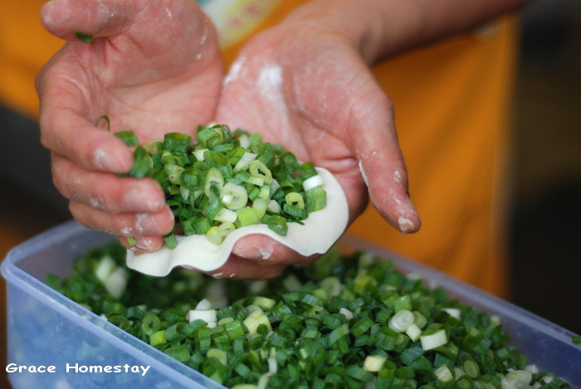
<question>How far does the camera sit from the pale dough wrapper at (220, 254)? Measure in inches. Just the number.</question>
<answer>15.6</answer>
